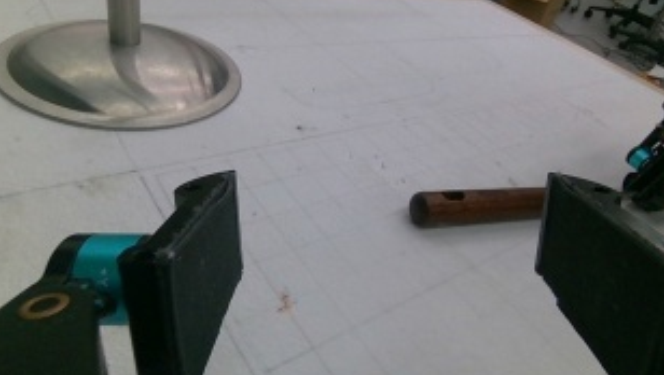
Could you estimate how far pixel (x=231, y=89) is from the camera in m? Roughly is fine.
0.32
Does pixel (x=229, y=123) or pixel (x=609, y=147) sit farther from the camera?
pixel (x=609, y=147)
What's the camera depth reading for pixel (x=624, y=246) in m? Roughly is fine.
0.07
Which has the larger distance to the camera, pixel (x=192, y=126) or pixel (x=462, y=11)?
pixel (x=462, y=11)
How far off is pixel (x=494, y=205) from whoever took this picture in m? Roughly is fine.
0.26
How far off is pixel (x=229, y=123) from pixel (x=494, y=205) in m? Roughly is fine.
0.17
